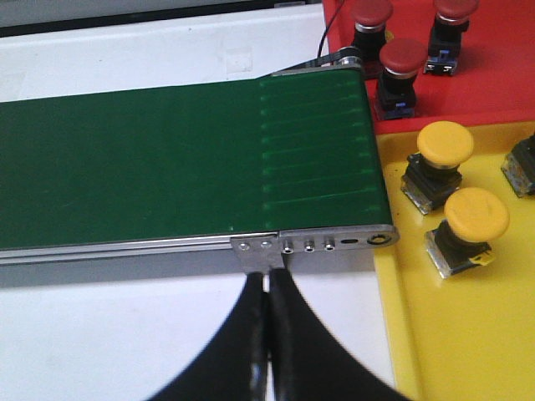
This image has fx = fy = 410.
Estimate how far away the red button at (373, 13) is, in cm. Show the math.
Actual size ≈ 3.5 cm
Edges: (351, 13), (391, 13)
Apparent size = 391 - 351 = 40 px
Distance from the camera = focal length · actual size / apparent size = 410 · 3.5 / 40 = 35.9 cm
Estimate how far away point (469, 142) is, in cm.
28.9
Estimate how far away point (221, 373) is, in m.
0.068
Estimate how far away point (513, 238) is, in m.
0.329
